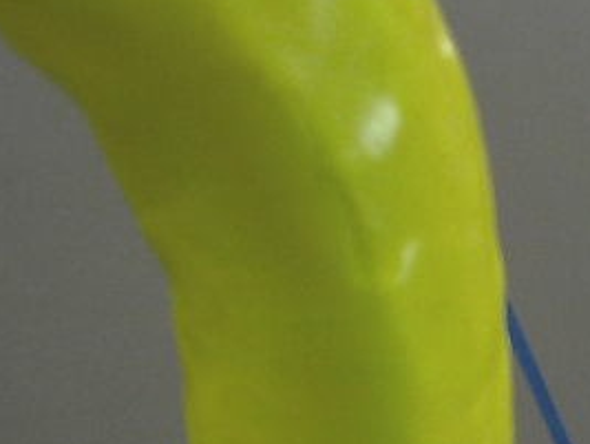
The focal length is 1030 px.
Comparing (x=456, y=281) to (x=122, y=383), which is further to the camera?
(x=122, y=383)

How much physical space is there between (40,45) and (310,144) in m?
0.030

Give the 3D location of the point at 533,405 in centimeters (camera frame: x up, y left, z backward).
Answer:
(-8.6, -11.2, -48.3)

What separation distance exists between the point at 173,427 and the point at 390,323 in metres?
0.281

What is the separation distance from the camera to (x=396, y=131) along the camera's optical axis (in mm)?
112

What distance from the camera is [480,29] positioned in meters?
0.531

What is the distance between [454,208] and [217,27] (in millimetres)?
36

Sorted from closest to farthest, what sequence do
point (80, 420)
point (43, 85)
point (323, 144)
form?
point (323, 144)
point (80, 420)
point (43, 85)

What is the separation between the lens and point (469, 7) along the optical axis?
0.530 meters

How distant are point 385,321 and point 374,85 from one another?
26 millimetres

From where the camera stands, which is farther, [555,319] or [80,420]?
[555,319]

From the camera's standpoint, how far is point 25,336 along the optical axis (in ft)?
1.177

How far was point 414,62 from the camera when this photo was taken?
0.114 metres

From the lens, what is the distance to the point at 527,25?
552 millimetres

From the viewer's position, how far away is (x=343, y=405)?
0.114 m

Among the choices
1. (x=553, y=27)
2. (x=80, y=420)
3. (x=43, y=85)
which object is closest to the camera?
(x=80, y=420)

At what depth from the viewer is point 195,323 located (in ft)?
0.399

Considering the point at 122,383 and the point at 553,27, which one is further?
the point at 553,27

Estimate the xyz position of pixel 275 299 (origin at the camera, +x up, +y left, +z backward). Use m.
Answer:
(-0.009, 0.002, -0.113)

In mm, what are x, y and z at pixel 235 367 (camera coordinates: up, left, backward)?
(-17, 7, -118)

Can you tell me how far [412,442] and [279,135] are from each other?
0.039 meters

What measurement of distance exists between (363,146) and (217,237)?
19mm

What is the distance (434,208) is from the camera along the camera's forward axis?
115 millimetres
